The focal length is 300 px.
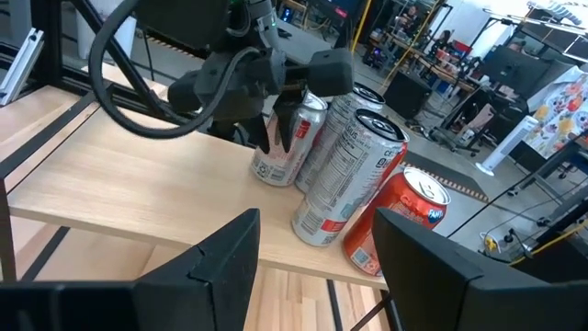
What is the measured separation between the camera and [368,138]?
0.907 feet

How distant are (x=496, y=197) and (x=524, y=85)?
1.383 meters

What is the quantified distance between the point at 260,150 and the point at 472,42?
4.811m

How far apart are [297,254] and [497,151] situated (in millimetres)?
4309

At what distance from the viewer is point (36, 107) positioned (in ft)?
1.764

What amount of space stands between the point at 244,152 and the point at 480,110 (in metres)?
4.175

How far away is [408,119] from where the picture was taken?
13.594 ft

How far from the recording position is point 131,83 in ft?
1.939

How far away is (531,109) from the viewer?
3650 mm

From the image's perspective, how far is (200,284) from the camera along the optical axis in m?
0.057

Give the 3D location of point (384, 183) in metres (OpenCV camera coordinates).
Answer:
(0.102, 0.019, 0.330)

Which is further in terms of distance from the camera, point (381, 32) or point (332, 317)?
point (381, 32)

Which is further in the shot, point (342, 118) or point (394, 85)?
point (394, 85)

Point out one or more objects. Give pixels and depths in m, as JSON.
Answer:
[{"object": "upright cans", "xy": [342, 175], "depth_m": 0.302}]

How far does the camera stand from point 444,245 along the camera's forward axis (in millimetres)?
74

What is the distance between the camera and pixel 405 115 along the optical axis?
13.703 feet

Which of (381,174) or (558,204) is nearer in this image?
(381,174)

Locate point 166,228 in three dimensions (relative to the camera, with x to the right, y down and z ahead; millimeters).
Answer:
(-120, 59, 285)
